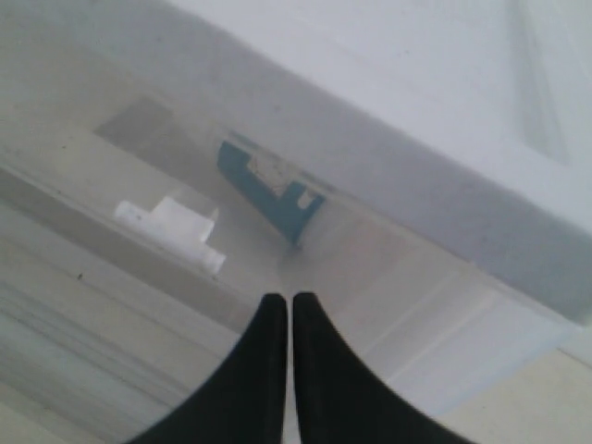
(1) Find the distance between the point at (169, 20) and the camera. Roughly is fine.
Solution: 3 in
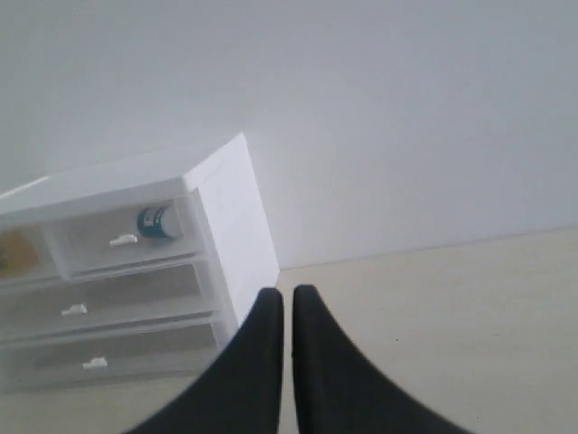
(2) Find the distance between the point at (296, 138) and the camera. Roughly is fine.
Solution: 26 in
